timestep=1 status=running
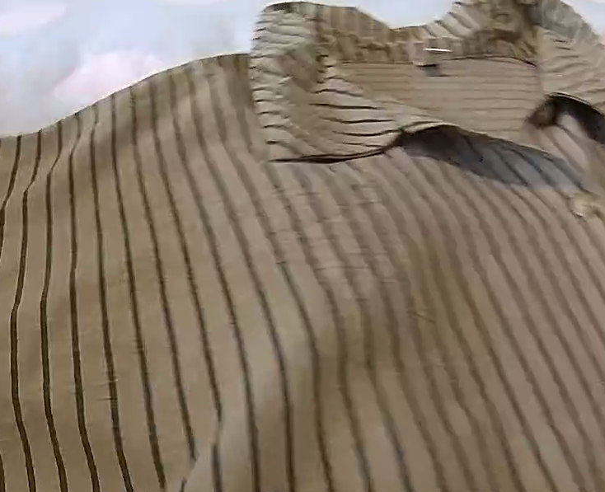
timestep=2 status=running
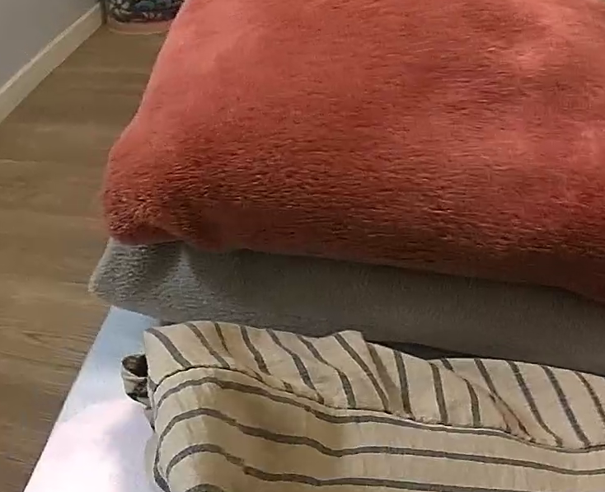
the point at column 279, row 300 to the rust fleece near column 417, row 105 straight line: 8.5 cm.
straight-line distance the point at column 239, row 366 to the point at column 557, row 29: 17.8 cm.
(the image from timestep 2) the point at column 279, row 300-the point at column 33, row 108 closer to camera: The point at column 279, row 300.
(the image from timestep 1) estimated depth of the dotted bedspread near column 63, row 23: 46.6 cm.
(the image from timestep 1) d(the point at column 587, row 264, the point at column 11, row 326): 23.9 cm.
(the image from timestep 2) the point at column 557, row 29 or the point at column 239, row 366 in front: The point at column 239, row 366.
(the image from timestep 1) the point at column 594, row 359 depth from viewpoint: 21.4 cm.
